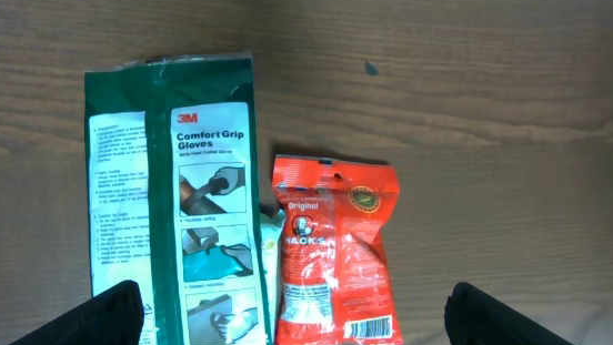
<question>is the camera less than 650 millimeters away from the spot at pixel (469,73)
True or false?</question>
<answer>true</answer>
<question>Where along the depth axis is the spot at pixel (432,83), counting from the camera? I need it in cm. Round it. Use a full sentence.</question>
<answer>The camera sees the spot at pixel (432,83) at a depth of 37 centimeters.</answer>
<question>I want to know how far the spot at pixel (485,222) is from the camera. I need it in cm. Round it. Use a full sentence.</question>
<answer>The estimated depth of the spot at pixel (485,222) from the camera is 37 centimeters.</answer>
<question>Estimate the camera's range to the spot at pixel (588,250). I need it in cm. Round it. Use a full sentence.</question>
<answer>The distance from the camera to the spot at pixel (588,250) is 40 centimeters.</answer>
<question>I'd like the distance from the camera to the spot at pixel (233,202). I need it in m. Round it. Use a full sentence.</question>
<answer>The z-distance from the camera to the spot at pixel (233,202) is 0.27 meters.</answer>
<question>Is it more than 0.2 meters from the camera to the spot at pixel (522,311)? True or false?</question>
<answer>true</answer>
